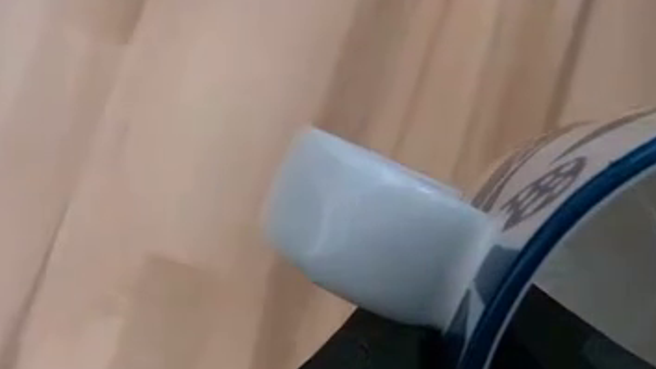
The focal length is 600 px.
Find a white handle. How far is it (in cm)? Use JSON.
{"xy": [373, 227], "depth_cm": 8.4}
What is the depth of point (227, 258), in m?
0.336
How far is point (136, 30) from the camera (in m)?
0.328
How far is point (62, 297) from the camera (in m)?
0.317
